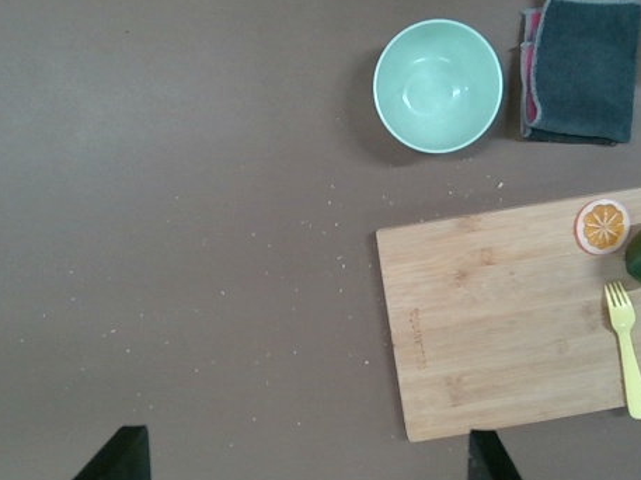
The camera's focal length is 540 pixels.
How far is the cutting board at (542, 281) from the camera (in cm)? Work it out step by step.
Real span: about 23.4 cm
Edges: (530, 207), (565, 416)
Span in the image = sqrt((565 - 530)^2 + (416 - 207)^2) = 212 px
Distance = focal length * real span / span in the image = 540 * 23.4 / 212 = 59.6 cm
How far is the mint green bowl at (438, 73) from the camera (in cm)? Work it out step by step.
Real span: about 12.0 cm
Edges: (438, 20), (438, 152)
Span in the image = 152 - 20 = 132 px
Distance = focal length * real span / span in the image = 540 * 12.0 / 132 = 49.1 cm
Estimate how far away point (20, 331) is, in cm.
58.0
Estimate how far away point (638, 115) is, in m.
0.558
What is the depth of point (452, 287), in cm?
56.6
